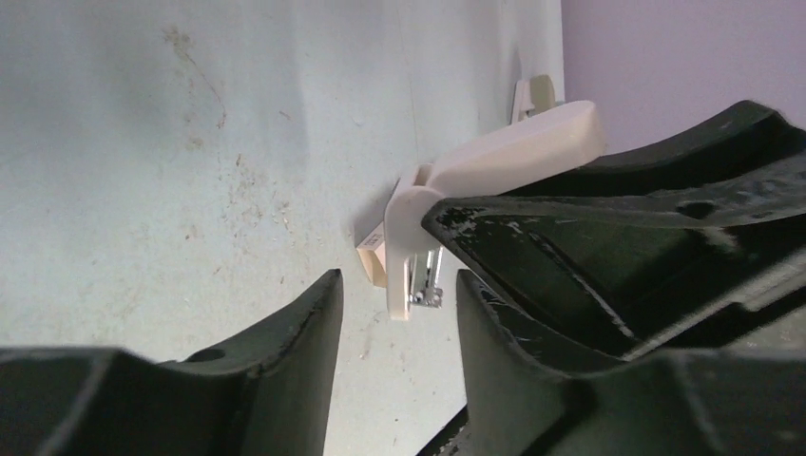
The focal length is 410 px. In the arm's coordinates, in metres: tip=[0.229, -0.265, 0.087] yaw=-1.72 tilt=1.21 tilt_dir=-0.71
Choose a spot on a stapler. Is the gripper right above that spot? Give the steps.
Stapler: at (407, 249)
Spot straight below the gripper: (260, 268)
Offset right in the picture ≈ 0.005 m
Offset up in the picture ≈ 0.010 m
Picture right, in the arm's axes = (cos(yaw), sin(yaw)) = (cos(-1.72), sin(-1.72)) = (-0.149, -0.989)
Picture up, in the arm's axes = (-sin(yaw), cos(yaw)) = (0.989, -0.149)
Move = offset right × picture right + offset up × picture up = 0.005 × (-0.149, -0.989) + 0.010 × (0.989, -0.149) = (0.009, -0.006) m
New position = tip + move = (0.229, -0.265) + (0.009, -0.006) = (0.238, -0.271) m
Distance to move = √(0.009² + (-0.006)²) = 0.011 m
Lined up (within 0.02 m)? 0.011 < 0.02, so yes
